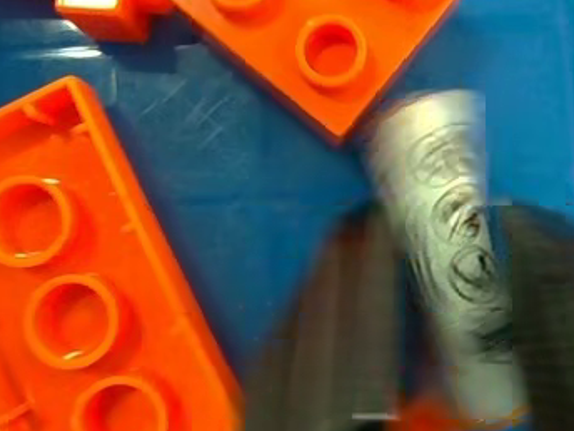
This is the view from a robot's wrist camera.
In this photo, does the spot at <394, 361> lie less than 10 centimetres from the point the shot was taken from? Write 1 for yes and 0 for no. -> 1
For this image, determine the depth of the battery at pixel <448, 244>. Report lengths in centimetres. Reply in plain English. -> Looking through the camera, the battery at pixel <448, 244> is about 8.9 centimetres away.
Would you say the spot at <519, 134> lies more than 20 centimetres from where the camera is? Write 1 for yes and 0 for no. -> 0
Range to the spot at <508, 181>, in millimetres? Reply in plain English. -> In camera coordinates, the spot at <508, 181> has a depth of 109 millimetres.
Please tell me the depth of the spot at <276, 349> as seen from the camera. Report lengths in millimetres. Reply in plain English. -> From the viewpoint of this photo, the spot at <276, 349> is 71 millimetres away.
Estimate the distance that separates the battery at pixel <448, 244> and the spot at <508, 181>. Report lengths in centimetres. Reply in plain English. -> The distance separating the battery at pixel <448, 244> and the spot at <508, 181> is roughly 2.7 centimetres.
